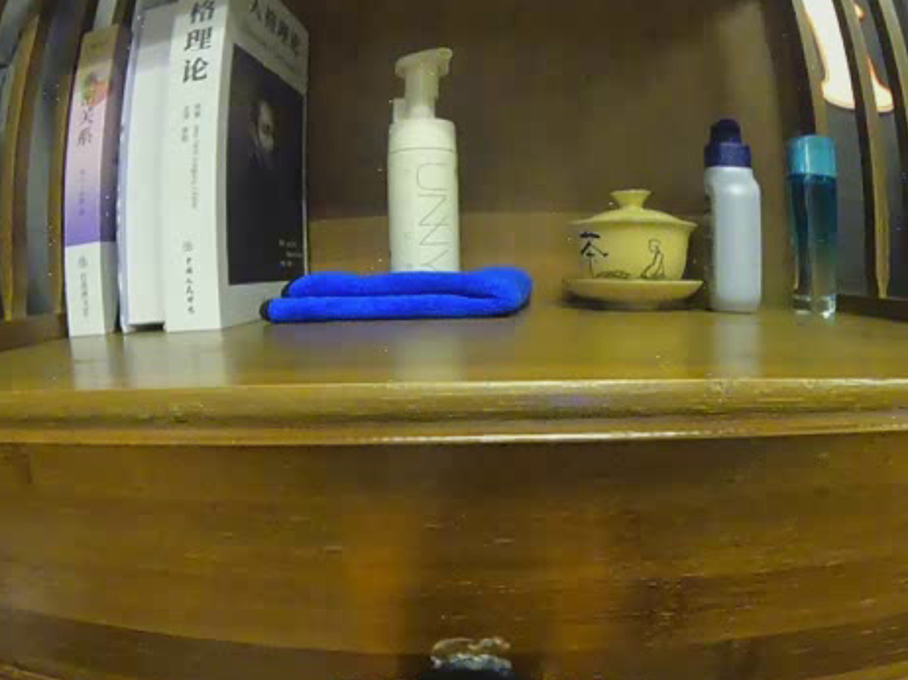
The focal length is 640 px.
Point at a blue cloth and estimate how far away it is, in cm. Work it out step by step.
Pixel: (325, 293)
Endpoints: (267, 300), (528, 290)
Apparent size = sqrt((528 - 267)^2 + (300 - 290)^2) = 261 px
Physical size: about 14.4 cm
Depth = focal length * physical size / apparent size = 640 * 14.4 / 261 = 35.3 cm
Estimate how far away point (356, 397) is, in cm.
14.5
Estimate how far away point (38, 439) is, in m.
0.144
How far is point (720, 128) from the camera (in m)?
0.340
